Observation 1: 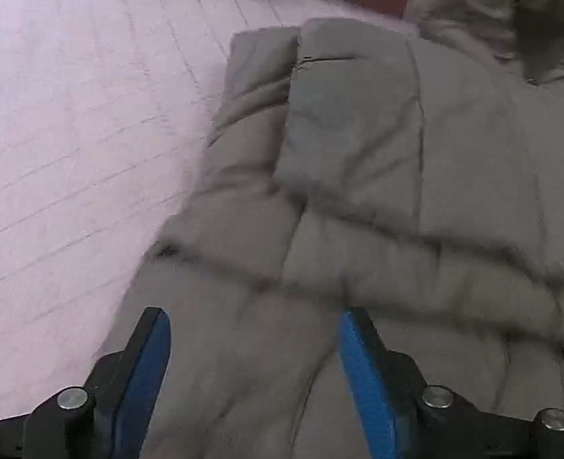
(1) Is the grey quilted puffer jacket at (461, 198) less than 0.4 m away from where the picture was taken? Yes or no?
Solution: Yes
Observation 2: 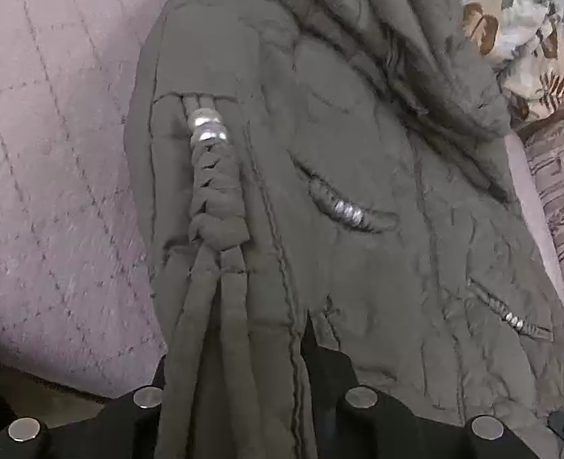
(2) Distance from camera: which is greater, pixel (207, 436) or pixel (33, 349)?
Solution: Pixel (33, 349)
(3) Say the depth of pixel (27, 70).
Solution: 0.169 m
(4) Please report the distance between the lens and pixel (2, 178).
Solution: 0.150 m
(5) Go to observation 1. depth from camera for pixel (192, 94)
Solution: 0.301 m
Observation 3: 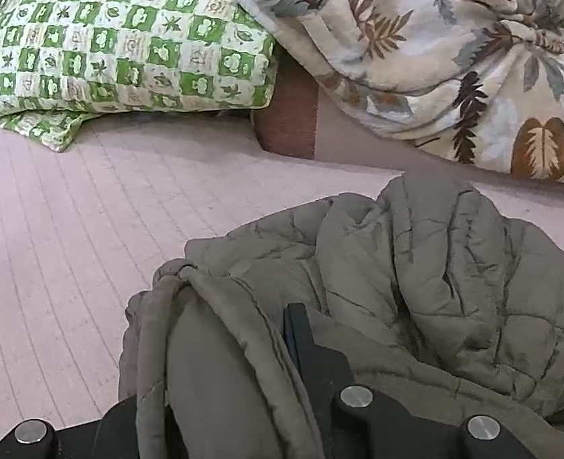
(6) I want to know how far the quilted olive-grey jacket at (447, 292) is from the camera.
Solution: 0.290 m
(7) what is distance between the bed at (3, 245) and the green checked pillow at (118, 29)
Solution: 0.323 m
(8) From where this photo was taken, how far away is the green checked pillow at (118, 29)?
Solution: 0.485 m
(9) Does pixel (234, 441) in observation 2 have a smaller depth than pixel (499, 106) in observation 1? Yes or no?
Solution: Yes
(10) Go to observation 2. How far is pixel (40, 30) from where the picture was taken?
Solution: 0.179 m
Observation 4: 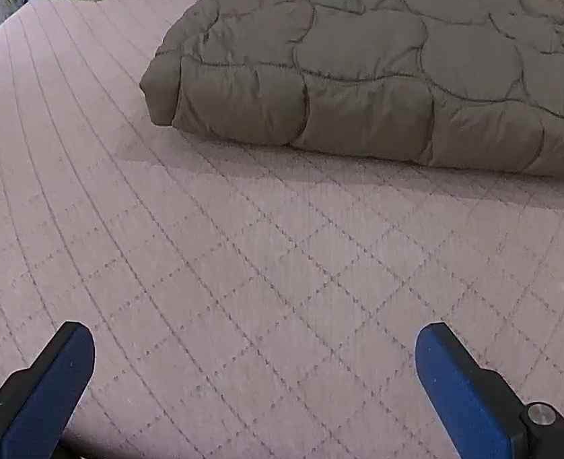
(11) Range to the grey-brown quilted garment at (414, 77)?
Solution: 0.285 m
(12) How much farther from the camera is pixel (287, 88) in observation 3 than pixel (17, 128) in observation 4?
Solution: 0.223 m
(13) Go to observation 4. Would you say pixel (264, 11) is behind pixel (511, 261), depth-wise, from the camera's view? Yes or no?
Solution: Yes
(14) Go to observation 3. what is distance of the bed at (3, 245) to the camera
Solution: 0.429 m
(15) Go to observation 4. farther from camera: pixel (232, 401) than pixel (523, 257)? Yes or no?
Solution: No
